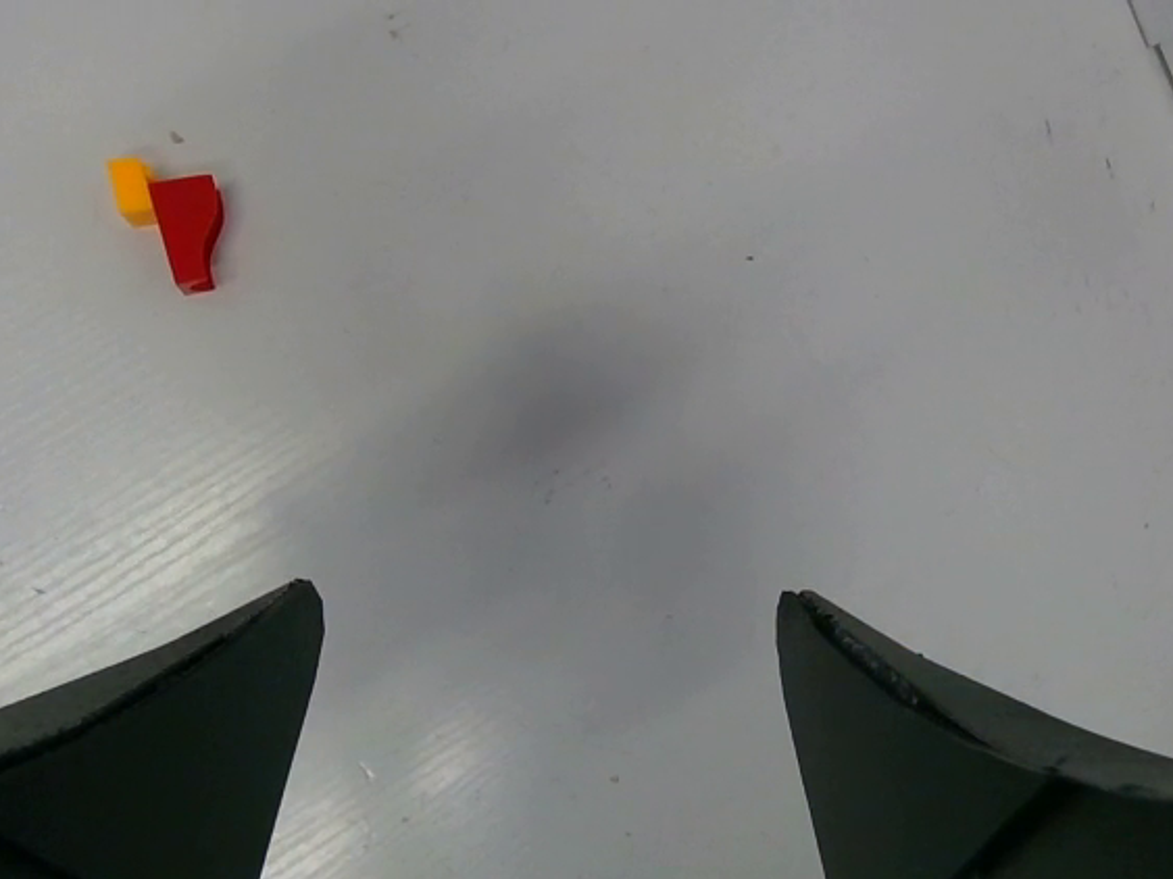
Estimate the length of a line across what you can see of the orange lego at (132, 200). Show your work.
Real size ≈ 2.0 cm
Opposite edges: (129, 156), (135, 225)
Size in pixels = sqrt((135 - 129)^2 + (225 - 156)^2) = 69 px
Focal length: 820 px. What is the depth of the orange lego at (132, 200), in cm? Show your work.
Distance = focal length * real size / size in pixels = 820 * 2.0 / 69 = 23.8 cm
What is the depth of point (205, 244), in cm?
25.5
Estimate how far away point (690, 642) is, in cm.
31.4
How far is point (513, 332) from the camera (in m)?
0.292
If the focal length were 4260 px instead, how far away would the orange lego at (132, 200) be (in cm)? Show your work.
Distance = focal length * real size / size in pixels = 4260 * 2.0 / 69 = 123.5 cm
